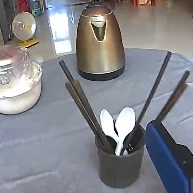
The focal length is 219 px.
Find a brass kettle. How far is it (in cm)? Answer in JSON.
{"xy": [99, 42], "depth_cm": 60.7}
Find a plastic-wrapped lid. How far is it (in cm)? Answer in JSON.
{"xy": [11, 85], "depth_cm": 50.8}
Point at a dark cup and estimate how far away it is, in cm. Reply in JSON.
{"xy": [120, 165], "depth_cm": 29.5}
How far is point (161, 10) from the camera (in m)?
3.50
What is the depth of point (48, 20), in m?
3.64
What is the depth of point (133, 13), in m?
3.53
